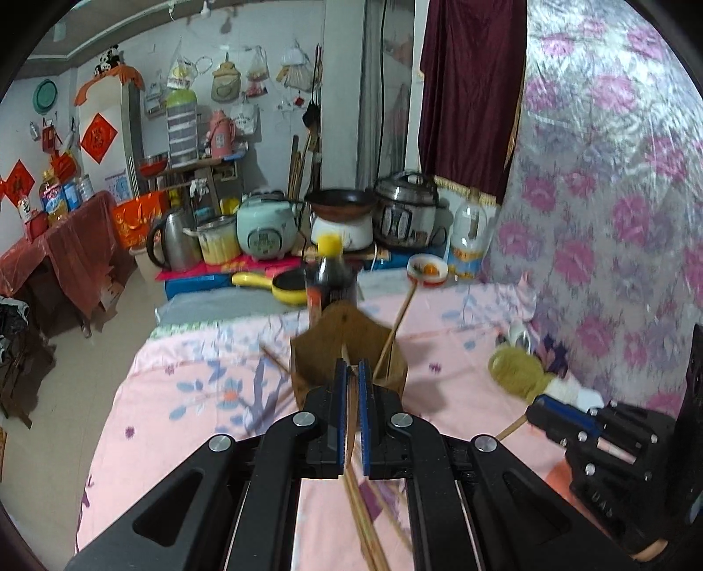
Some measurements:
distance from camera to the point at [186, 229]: 798 millimetres
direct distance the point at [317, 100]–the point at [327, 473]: 2414 millimetres
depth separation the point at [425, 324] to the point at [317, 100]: 1165 millimetres
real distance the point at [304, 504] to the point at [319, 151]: 2317 millimetres
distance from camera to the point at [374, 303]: 669 millimetres
